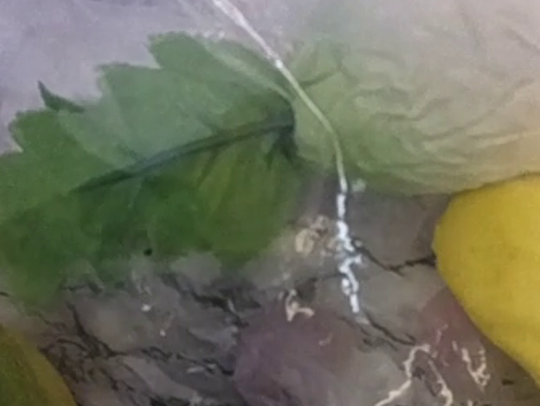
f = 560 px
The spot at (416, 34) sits 8.0 centimetres from the camera.
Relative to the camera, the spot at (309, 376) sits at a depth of 11.7 centimetres.
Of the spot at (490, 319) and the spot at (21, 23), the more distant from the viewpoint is the spot at (21, 23).
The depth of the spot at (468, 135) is 8.4 centimetres.
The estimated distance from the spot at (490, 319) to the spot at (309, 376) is 4.2 centimetres.
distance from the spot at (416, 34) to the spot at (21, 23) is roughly 10.1 centimetres
